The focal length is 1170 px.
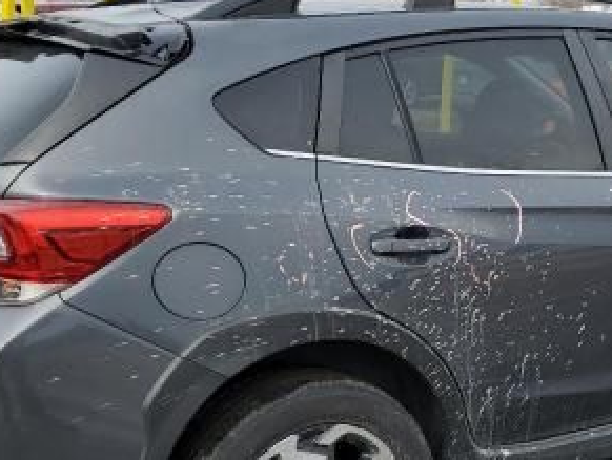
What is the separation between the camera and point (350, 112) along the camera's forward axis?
3.00 m

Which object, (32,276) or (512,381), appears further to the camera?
(512,381)

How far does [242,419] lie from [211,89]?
2.59 ft

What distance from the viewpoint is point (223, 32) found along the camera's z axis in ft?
9.79

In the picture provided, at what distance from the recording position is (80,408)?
101 inches

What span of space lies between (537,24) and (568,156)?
1.37ft

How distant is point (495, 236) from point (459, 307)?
22 centimetres

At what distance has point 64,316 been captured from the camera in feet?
8.36

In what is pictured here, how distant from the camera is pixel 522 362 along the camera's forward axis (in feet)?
10.3

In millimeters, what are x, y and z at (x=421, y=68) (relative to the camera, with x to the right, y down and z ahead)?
(313, -437, 3165)

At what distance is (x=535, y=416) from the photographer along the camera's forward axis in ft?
10.6

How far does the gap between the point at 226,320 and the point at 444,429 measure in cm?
77

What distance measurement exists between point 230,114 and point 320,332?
1.86 ft

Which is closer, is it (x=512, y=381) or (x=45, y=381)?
(x=45, y=381)

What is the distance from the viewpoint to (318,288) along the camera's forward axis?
2777 mm

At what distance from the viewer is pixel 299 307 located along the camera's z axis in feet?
9.02

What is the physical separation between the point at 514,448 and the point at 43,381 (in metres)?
1.35

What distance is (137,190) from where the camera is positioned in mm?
2652

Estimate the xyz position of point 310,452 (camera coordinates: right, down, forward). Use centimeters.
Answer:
(1, 54, 283)

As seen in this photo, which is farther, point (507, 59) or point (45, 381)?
point (507, 59)

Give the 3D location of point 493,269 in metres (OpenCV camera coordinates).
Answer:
(0.49, 0.10, 3.04)
